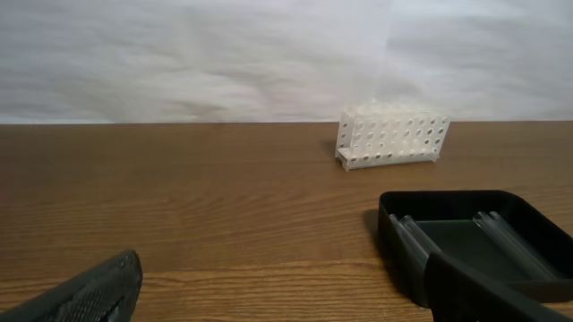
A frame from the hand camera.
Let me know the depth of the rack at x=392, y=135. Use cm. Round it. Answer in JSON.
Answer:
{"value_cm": 46}
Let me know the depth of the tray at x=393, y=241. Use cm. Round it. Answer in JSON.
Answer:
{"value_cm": 31}
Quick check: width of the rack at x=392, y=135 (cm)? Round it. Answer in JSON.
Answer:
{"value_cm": 10}
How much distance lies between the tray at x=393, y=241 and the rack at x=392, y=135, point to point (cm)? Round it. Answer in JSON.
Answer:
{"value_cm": 20}
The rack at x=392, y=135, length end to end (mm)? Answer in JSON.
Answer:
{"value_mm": 183}
